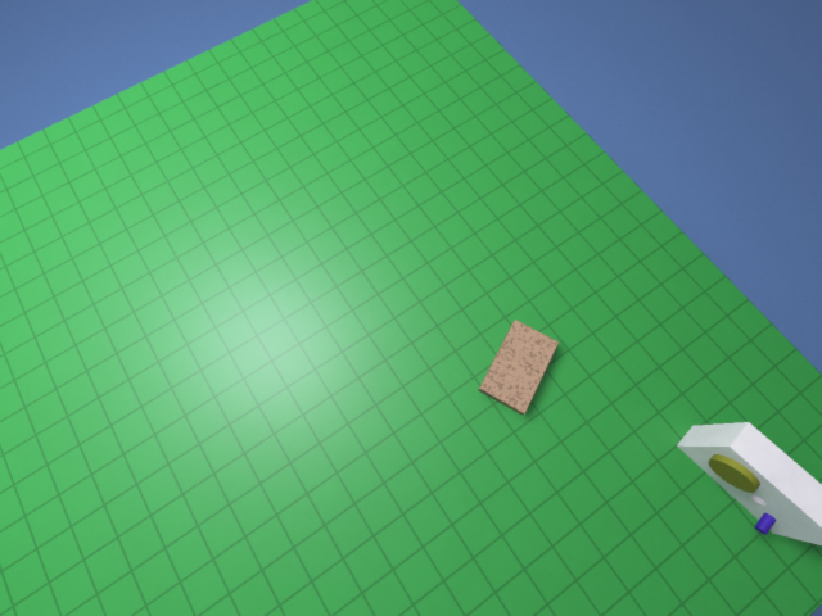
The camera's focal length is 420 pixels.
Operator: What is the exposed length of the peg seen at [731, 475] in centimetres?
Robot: 0.7
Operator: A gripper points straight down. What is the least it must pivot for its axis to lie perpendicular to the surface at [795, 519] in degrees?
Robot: 90
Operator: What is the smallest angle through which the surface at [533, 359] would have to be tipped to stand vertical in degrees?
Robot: 90
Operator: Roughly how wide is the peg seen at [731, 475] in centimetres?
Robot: 4.3
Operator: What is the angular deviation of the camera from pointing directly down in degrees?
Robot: 18
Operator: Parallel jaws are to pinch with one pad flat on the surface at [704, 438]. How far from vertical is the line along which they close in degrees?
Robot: 90
